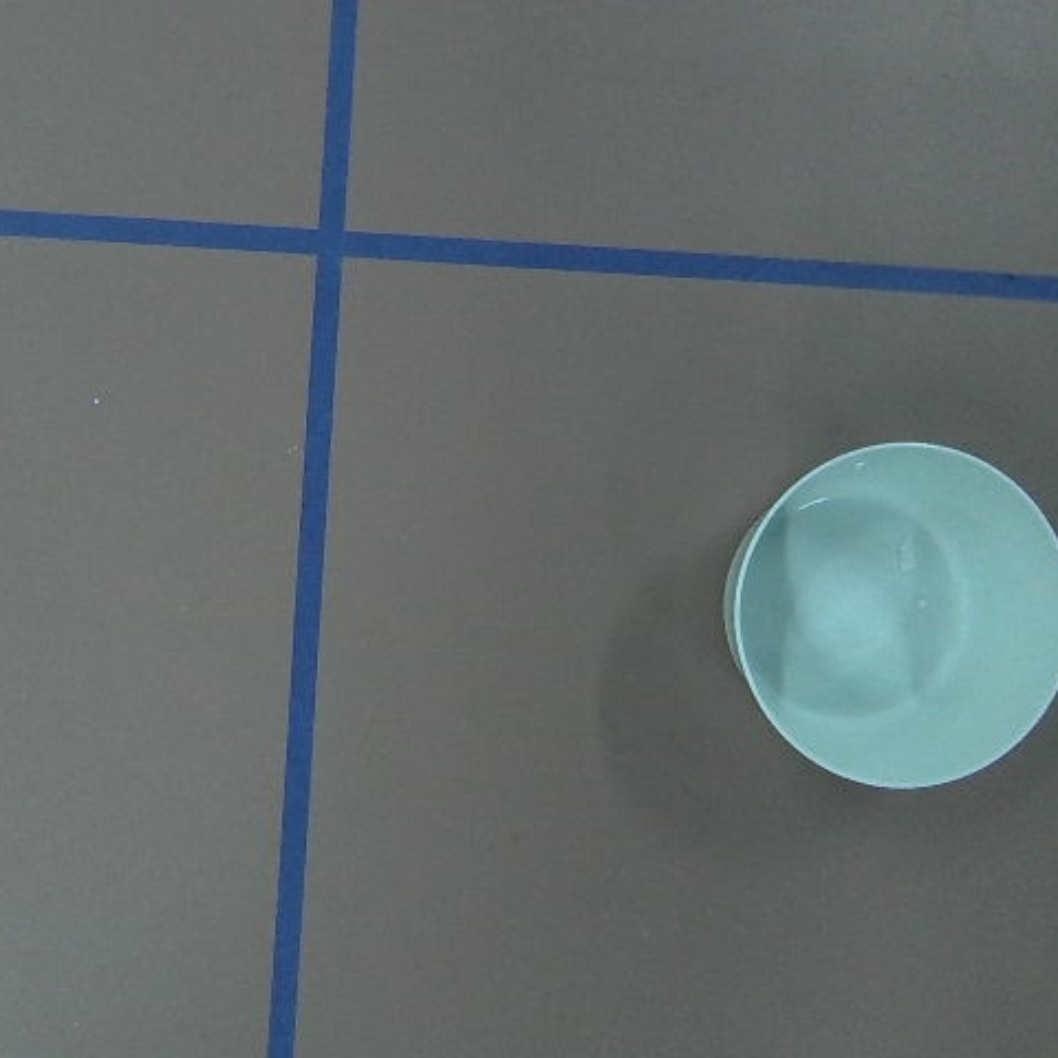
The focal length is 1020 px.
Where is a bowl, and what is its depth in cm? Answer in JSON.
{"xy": [900, 596], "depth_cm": 39.7}
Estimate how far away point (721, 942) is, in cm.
39.8
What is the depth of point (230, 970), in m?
0.395
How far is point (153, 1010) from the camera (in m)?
0.394
